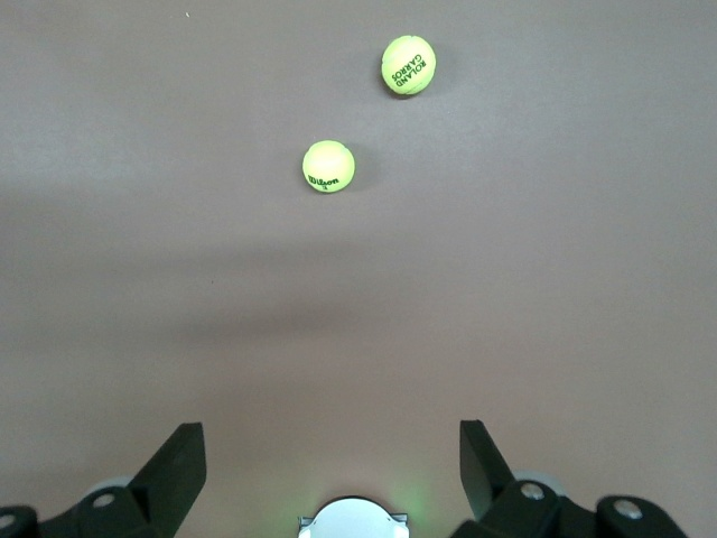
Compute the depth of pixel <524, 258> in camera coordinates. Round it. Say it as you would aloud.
sixty-three centimetres
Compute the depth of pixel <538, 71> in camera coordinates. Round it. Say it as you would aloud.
fifty-seven centimetres
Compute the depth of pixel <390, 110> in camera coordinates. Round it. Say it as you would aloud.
fifty-nine centimetres
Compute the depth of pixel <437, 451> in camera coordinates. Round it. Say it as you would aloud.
seventy-one centimetres
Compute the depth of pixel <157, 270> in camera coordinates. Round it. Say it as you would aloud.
sixty-four centimetres
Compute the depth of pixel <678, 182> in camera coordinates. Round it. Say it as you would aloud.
sixty centimetres
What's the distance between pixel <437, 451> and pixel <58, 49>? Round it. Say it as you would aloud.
eighty-one centimetres
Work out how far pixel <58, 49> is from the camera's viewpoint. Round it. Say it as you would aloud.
fifty-eight centimetres
